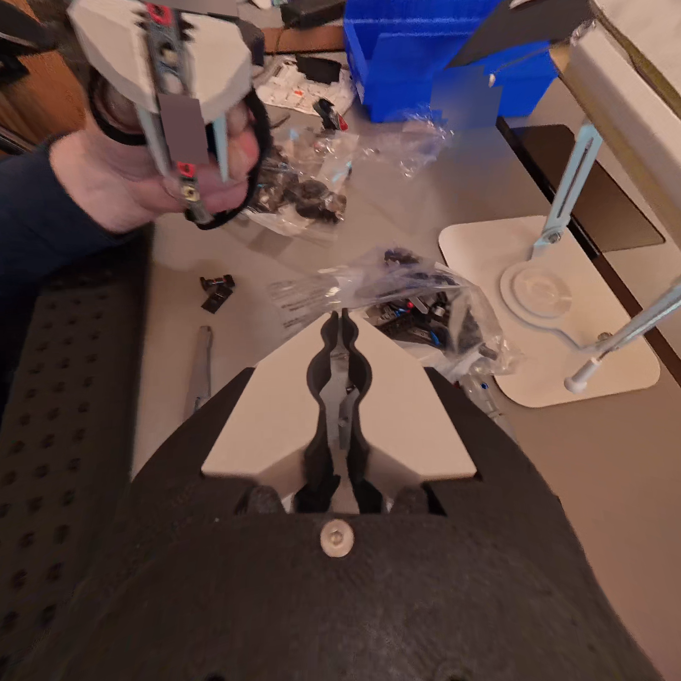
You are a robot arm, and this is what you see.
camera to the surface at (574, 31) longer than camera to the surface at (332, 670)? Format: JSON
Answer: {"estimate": true}
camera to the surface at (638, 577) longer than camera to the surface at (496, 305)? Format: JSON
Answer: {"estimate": false}
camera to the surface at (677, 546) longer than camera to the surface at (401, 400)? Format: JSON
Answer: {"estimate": true}
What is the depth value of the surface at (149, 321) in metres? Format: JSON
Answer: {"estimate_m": 0.290}
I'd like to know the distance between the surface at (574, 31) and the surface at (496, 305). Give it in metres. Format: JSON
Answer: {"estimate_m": 0.212}
